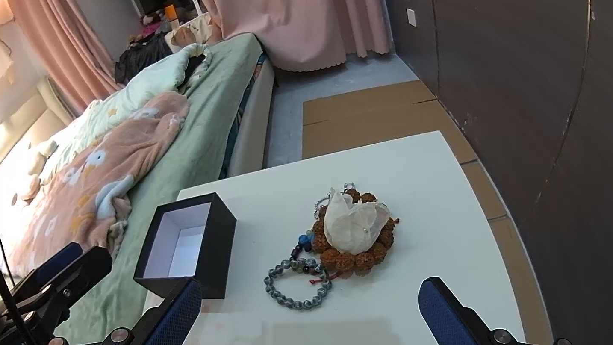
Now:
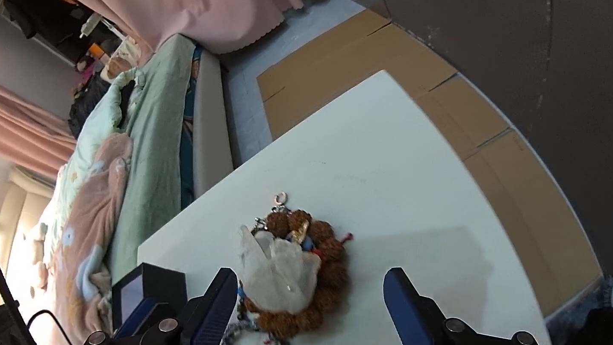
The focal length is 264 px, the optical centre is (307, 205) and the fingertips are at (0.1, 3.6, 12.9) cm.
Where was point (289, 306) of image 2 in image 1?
[355, 246]
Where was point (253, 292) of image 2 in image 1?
[331, 231]
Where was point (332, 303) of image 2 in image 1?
[383, 254]
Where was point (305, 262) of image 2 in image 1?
[379, 217]
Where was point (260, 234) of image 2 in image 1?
[346, 196]
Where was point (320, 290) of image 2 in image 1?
[377, 243]
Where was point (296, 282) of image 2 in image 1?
[369, 228]
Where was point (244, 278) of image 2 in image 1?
[326, 220]
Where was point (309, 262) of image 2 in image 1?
[381, 218]
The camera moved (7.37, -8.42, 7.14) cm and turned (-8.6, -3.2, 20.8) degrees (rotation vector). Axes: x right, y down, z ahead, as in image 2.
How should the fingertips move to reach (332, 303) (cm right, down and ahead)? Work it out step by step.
In image 1: (383, 254)
Lens distortion: small
Without the rotation = (383, 254) rotated by (8.6, 3.2, -20.8) degrees = (404, 182)
Shift in y = 182 - 303 = -121 px
Pixels from centre = 182 - 205 = -23 px
Depth = (focal length * move down - pixels from centre * move ahead) / shift = (264 * (-8.42) - (-23) * 7.14) / (-121) = (-2222.88 - (-164.22)) / (-121) = -2058.66 / (-121) = 17.0 cm
Right of the camera: about 1.7 cm
Down from the camera: about 6.6 cm
From the fingertips = (right, down, depth) - fingertips = (1.7, 6.6, 17.0) - (0.1, 3.6, 12.9) = (1.6, 3.0, 4.1) cm
Is that point where the fingertips would close? no
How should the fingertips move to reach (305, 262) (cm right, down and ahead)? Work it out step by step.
In image 1: (379, 217)
Lens distortion: small
Without the rotation = (379, 217) rotated by (8.6, 3.2, -20.8) degrees = (388, 148)
Shift in y = 148 - 262 = -114 px
Pixels from centre = 148 - 205 = -57 px
Depth = (focal length * move down - pixels from centre * move ahead) / shift = (264 * (-8.42) - (-57) * 7.14) / (-114) = (-2222.88 - (-406.98)) / (-114) = -1815.9 / (-114) = 15.9 cm
Right of the camera = (x - centre x) * depth / focal length = (305 - 307) * 15.9 / 264 = -0.1 cm
Down from the camera = (y - centre y) * depth / focal length = (262 - 205) * 15.9 / 264 = 3.4 cm
From the fingertips = (right, down, depth) - fingertips = (-0.1, 3.4, 15.9) - (0.1, 3.6, 12.9) = (-0.2, -0.2, 3.0) cm
Is that point where the fingertips would close? no
